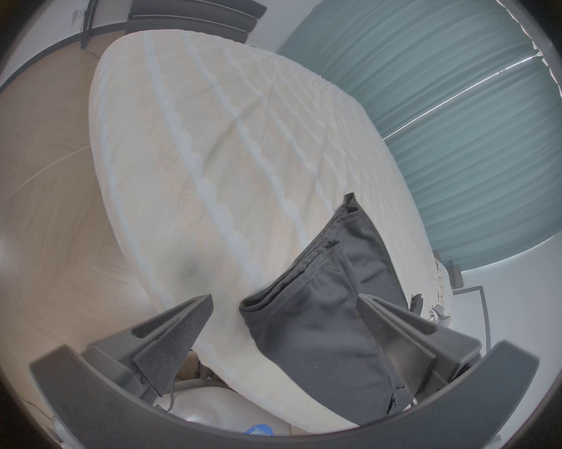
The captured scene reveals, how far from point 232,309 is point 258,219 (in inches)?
3.29

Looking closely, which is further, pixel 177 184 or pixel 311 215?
pixel 311 215

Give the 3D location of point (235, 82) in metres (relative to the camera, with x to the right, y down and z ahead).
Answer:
(-0.073, -0.225, 0.191)

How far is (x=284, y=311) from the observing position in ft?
0.456

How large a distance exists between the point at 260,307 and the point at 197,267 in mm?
62

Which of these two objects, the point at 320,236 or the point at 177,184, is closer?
the point at 177,184

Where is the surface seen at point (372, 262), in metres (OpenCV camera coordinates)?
(0.159, 0.066, 0.249)

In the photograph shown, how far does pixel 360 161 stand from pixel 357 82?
1.491 meters

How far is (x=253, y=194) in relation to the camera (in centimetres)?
15.5

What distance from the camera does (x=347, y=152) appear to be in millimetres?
348

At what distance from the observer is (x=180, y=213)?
11.2cm

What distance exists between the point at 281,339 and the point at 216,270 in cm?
8.9

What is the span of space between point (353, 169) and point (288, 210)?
0.821ft

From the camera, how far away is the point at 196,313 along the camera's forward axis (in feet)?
0.235

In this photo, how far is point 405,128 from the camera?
1.049 metres

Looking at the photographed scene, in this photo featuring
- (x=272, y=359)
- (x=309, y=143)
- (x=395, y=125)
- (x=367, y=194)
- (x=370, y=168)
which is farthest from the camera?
(x=395, y=125)

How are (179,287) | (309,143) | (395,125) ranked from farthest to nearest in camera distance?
1. (395,125)
2. (309,143)
3. (179,287)

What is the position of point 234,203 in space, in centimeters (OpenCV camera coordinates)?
(-4.2, -1.9, 14.0)

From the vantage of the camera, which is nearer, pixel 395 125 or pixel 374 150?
pixel 374 150

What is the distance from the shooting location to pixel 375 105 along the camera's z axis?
1115 millimetres

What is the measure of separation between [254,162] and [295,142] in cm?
9.6

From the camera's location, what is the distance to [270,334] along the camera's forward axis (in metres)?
0.127

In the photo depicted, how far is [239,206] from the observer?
0.468 feet
